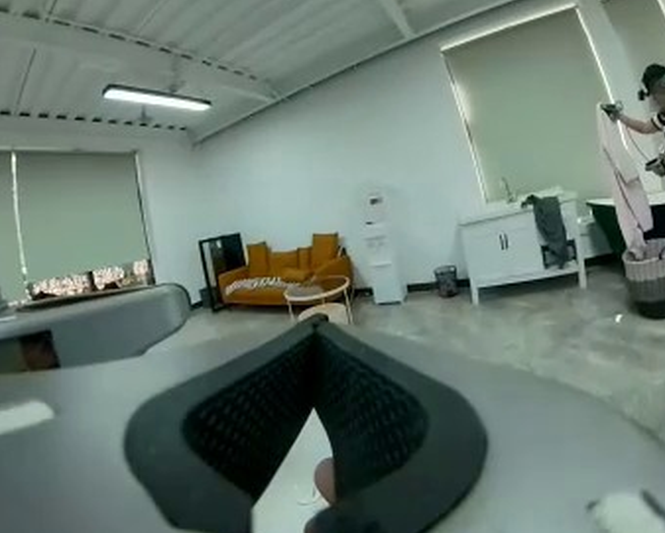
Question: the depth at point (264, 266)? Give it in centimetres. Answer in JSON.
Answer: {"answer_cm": 391.3}

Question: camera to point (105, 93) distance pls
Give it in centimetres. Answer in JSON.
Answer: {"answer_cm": 175.6}

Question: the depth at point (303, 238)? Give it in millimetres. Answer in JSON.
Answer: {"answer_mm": 3687}

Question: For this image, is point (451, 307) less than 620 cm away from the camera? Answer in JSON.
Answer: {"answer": true}

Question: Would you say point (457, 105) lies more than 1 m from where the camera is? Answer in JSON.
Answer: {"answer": true}

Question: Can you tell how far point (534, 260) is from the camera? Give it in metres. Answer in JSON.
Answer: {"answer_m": 2.180}

